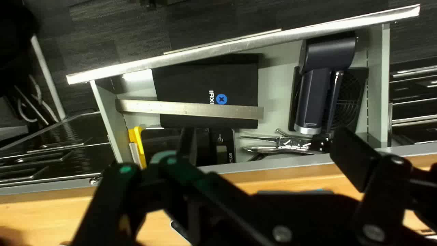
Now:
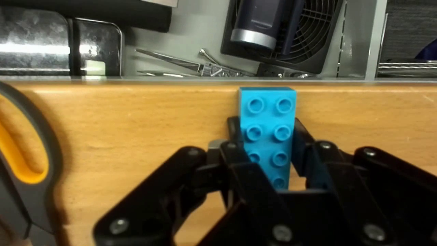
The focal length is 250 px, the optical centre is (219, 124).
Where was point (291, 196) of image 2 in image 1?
on the gripper
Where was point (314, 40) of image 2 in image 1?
[348, 116]
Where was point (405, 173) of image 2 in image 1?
on the gripper
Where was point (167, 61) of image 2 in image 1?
[258, 139]
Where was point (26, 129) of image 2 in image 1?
hidden
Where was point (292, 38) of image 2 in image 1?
[332, 121]
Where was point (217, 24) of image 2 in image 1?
[284, 114]
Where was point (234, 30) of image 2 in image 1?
[295, 124]
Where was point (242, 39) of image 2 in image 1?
[300, 131]
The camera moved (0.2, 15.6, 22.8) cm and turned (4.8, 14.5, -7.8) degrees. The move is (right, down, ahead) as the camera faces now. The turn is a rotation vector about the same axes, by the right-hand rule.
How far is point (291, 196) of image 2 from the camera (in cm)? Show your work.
In image 1: it moves with the camera, so can't triangulate
Depth by eye: about 9.5 cm
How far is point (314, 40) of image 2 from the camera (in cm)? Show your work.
In image 1: (348, 116)
Lens distortion: small
With the camera's turn undone = (348, 116) rotated by (-4.8, -14.5, 7.8) degrees = (275, 149)
Shift in y = 149 - 40 = 109 px
Pixels from centre = 149 - 124 = 25 px
Depth = (focal length * move down - pixels from centre * move ahead) / shift = (250 * 15.6 - 25 * 22.8) / 109 = (3900 - 570) / 109 = 3330 / 109 = 30.6 cm
